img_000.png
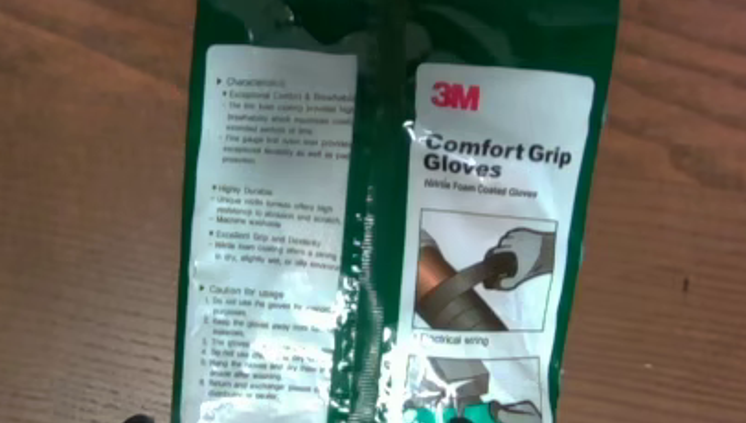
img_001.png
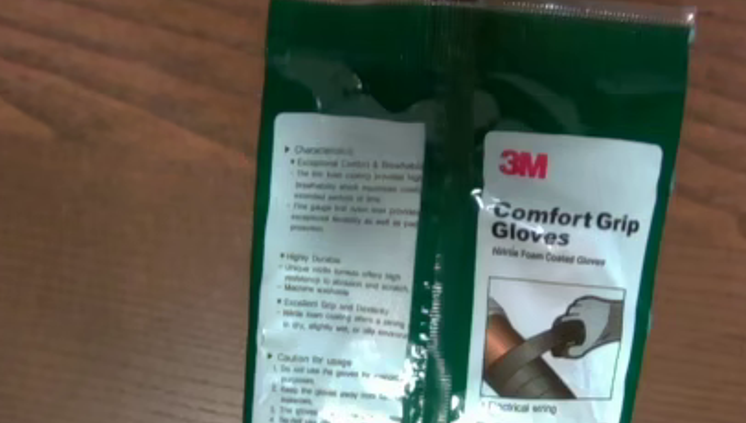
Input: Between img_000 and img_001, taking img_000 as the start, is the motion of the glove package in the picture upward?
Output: no
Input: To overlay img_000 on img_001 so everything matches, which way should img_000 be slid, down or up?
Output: down
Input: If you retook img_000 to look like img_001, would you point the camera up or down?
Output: up
